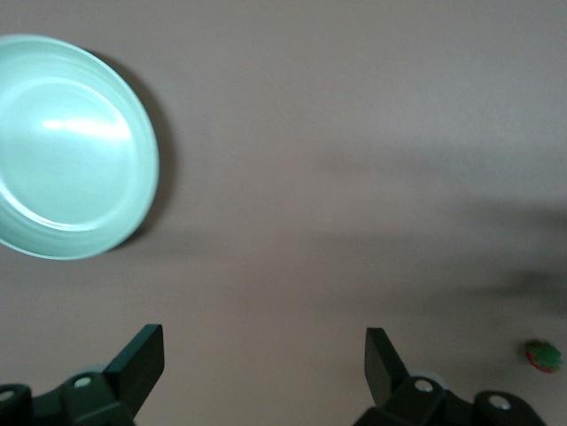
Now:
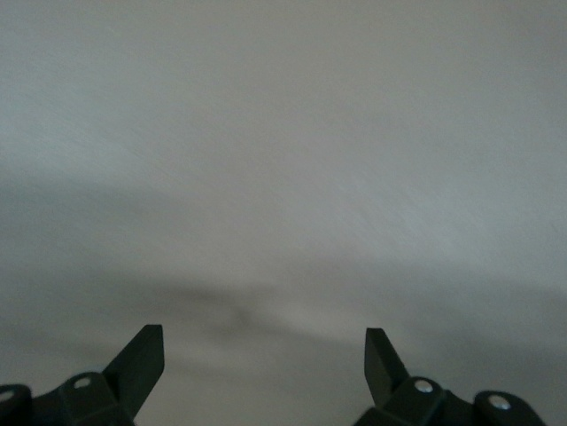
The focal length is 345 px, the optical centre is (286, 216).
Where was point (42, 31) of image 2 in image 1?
[352, 141]
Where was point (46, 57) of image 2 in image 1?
[357, 157]
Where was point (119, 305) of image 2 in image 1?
[419, 292]
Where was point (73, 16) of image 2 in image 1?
[368, 126]
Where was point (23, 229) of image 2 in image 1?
[360, 261]
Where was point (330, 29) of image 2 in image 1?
[537, 85]
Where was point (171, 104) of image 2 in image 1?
[435, 166]
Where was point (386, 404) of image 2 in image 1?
on the gripper
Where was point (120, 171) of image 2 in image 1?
[410, 216]
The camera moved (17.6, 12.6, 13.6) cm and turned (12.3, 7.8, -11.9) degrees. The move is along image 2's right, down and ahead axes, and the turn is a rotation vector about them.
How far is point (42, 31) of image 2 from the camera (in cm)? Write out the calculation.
Match in image 1: (352, 141)
Lens distortion: small
Corrected for the turn = (352, 141) rotated by (-12.3, -7.8, 11.9) degrees = (310, 226)
Disparity in x = 310 - 42 = 268 px
Pixels from centre = 310 - 286 = 24 px
Depth = (focal length * move right - pixels from centre * move ahead) / disparity = (345 * 17.6 - 24 * 13.6) / 268 = (6072 - 326.4) / 268 = 5745.6 / 268 = 21.4 cm
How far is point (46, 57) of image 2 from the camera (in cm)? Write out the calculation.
Match in image 1: (357, 157)
Lens distortion: small
Corrected for the turn = (357, 157) rotated by (-12.3, -7.8, 11.9) degrees = (312, 242)
Disparity in x = 312 - 46 = 266 px
Pixels from centre = 312 - 286 = 26 px
Depth = (focal length * move right - pixels from centre * move ahead) / disparity = (345 * 17.6 - 26 * 13.6) / 266 = (6072 - 353.6) / 266 = 5718.4 / 266 = 21.5 cm
